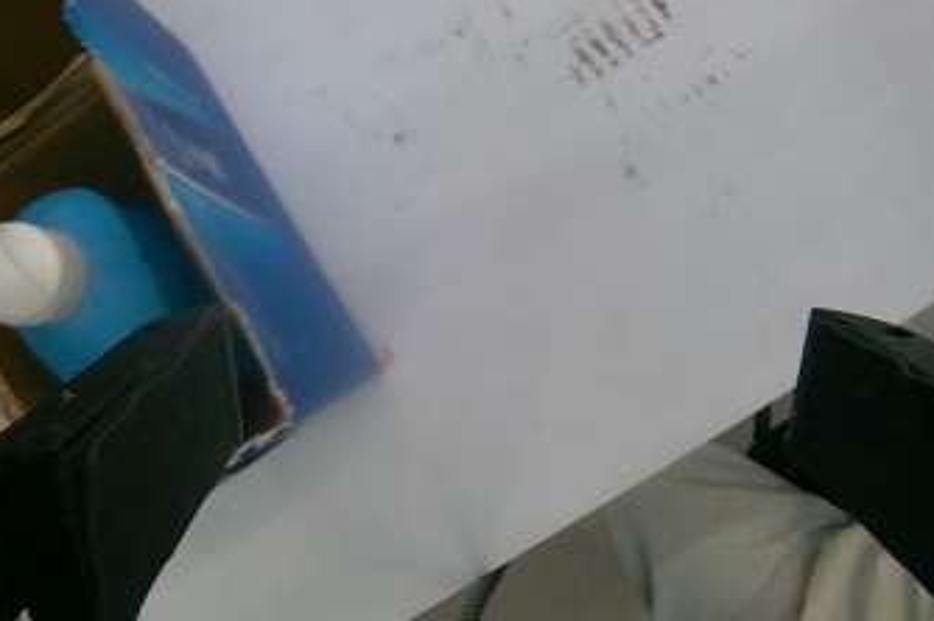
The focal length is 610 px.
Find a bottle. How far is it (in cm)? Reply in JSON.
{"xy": [76, 272], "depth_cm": 20.1}
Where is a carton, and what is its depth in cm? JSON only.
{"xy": [76, 116], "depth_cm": 24.2}
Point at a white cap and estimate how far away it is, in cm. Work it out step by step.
Pixel: (15, 261)
Opposite edges: (16, 222), (16, 325)
Size in pixels = 325 - 222 = 103 px
Physical size: about 3.3 cm
Distance = focal length * physical size / size in pixels = 610 * 3.3 / 103 = 19.5 cm
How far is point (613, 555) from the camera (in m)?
0.539
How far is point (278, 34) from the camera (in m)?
0.386
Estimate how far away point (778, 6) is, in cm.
36.8
